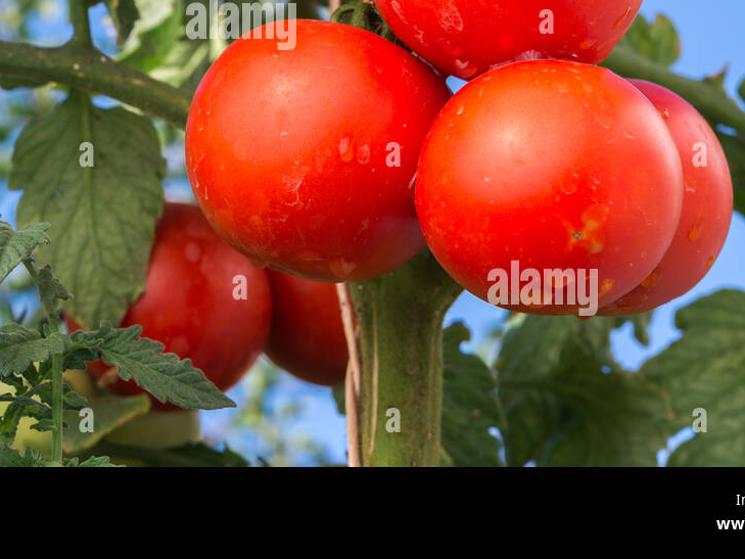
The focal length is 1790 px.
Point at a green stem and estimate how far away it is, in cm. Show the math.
Position in the image: (399, 365)
Endpoints: (387, 466), (422, 251)
Apparent size = sqrt((422 - 387)^2 + (466 - 251)^2) = 218 px
True size: about 6.1 cm
Depth = focal length * true size / apparent size = 1790 * 6.1 / 218 = 50.1 cm
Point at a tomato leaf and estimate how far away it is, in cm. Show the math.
Position in the image: (93, 199)
Endpoints: (77, 93), (111, 319)
Apparent size = sqrt((111 - 77)^2 + (319 - 93)^2) = 229 px
True size: about 7.3 cm
Depth = focal length * true size / apparent size = 1790 * 7.3 / 229 = 57.1 cm
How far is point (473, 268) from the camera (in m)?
0.41
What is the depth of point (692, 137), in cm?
44.3
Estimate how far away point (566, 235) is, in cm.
40.0
